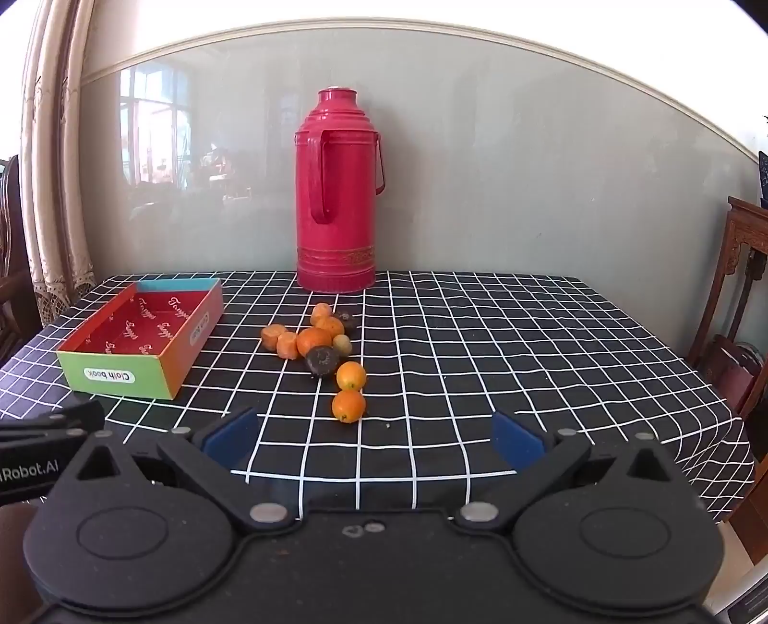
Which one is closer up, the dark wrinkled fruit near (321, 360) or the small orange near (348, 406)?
Pretty sure it's the small orange.

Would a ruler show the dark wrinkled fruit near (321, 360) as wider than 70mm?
no

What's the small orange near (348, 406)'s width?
Just about 31mm.

